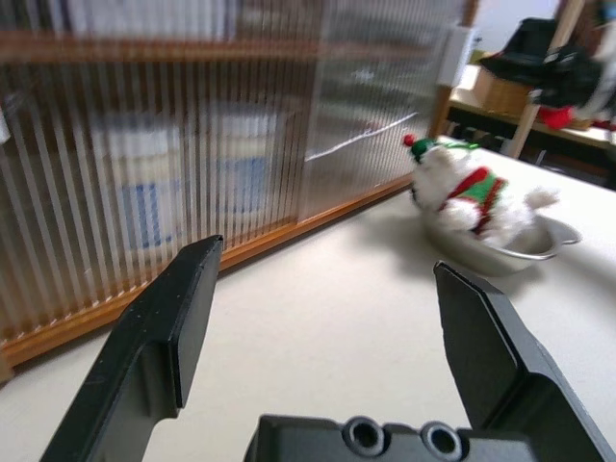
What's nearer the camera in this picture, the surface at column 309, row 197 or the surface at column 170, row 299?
surface at column 170, row 299
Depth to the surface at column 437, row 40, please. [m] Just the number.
0.373
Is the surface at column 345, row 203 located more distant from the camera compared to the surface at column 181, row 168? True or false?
true
